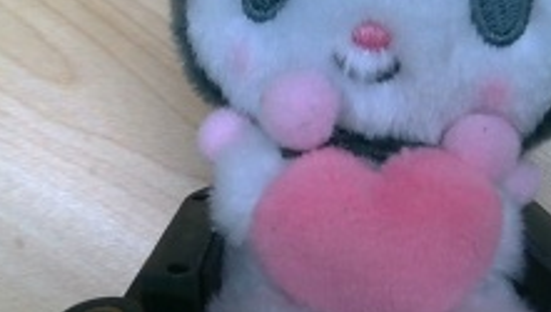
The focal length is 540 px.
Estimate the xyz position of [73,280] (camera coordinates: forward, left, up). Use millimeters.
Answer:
(129, 47, -30)

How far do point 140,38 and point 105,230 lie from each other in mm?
45

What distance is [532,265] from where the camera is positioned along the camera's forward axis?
7.6 centimetres

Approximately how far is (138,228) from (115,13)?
0.163 ft

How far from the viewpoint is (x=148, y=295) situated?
0.072m

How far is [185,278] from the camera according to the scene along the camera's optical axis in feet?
0.236

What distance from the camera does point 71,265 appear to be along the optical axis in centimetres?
12.9

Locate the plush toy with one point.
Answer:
[382, 195]

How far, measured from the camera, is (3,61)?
133 millimetres

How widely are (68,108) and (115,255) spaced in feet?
0.118

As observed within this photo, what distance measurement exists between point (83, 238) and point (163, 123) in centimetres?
3.3

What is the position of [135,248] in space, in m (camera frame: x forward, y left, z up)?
(0.128, 0.032, -0.022)

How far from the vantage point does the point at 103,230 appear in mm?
128

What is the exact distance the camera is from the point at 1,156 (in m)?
0.132

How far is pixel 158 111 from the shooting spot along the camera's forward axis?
12.9 centimetres
